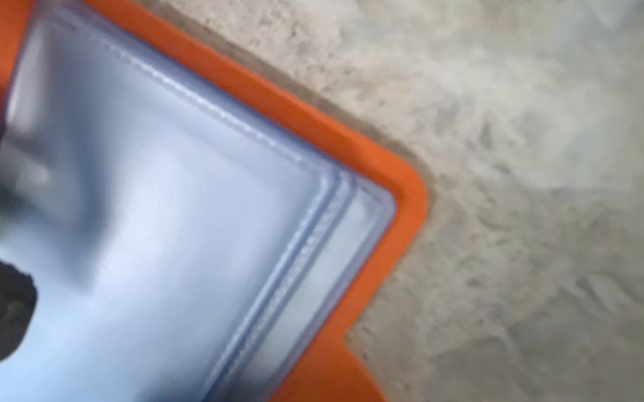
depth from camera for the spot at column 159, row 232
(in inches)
approximately 3.3 in
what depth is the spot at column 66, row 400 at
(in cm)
approximately 9.3 cm
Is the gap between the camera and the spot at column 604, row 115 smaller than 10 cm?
yes
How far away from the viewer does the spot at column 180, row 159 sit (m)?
approximately 0.081 m
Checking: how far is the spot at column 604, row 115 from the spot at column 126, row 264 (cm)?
approximately 7.5 cm
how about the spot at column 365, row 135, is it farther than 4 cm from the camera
yes
